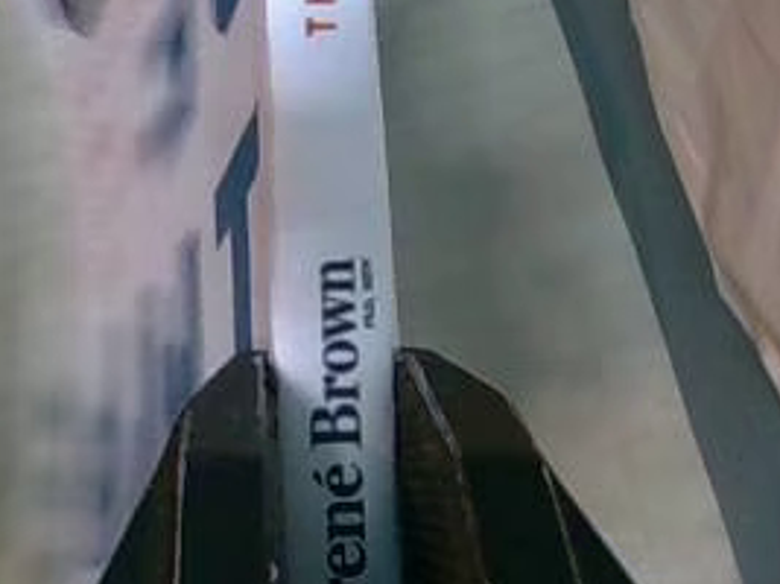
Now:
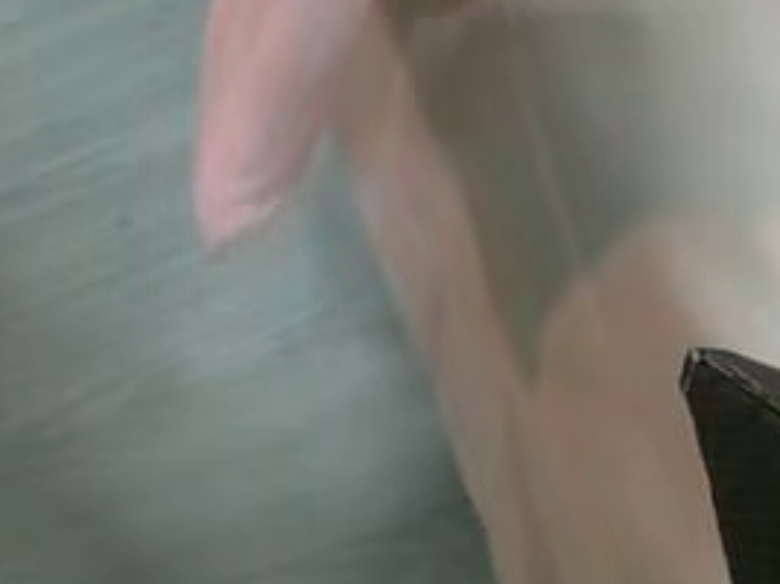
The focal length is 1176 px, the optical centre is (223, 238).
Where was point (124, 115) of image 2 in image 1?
out of view
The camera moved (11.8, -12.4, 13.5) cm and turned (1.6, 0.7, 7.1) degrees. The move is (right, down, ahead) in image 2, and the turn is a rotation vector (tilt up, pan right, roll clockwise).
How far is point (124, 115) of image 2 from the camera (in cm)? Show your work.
Match in image 1: out of view, so can't triangulate
Estimated depth ~ 72.2 cm
